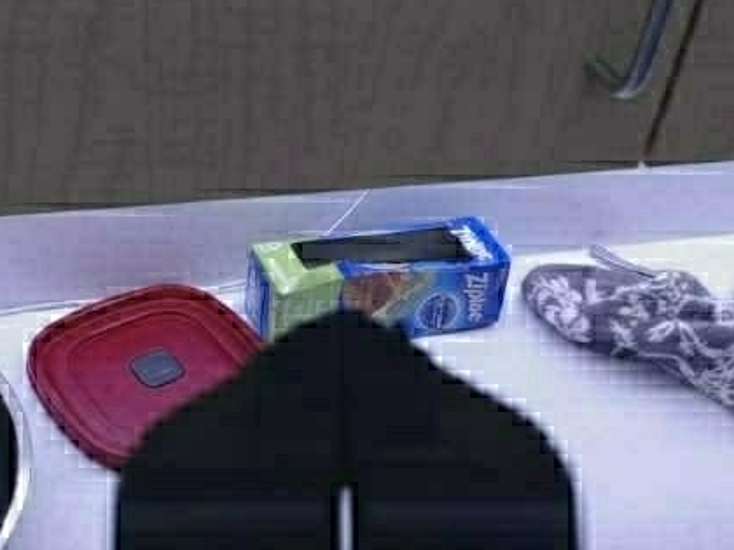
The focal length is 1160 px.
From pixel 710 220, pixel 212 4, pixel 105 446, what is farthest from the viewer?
pixel 710 220

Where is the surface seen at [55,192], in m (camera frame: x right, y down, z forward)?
(-0.106, -0.028, 0.395)

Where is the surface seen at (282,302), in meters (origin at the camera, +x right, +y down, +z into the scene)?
(-0.058, 0.019, 0.787)

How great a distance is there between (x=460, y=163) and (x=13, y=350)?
44.7 centimetres

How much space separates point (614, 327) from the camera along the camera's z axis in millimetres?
846

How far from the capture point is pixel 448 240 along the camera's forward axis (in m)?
0.855

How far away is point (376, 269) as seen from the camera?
32.00 inches

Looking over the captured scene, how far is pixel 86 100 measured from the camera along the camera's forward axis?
37.9 centimetres

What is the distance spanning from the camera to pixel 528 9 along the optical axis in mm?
416

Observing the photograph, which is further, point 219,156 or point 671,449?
point 671,449

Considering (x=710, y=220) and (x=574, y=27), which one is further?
(x=710, y=220)

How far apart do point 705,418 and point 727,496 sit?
0.075m

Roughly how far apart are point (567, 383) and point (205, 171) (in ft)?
1.610

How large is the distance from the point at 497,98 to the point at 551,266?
49.0 cm

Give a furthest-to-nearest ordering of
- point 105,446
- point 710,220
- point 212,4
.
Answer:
1. point 710,220
2. point 105,446
3. point 212,4

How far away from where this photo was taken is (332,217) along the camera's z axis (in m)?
0.855

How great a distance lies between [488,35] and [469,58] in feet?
0.034

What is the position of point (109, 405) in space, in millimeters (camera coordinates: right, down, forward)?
(-167, 85, 748)

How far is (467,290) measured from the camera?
848 millimetres

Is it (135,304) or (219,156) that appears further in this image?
(135,304)

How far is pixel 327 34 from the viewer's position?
15.55 inches

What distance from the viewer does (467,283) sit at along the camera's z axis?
845 mm

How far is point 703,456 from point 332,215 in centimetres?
31.4
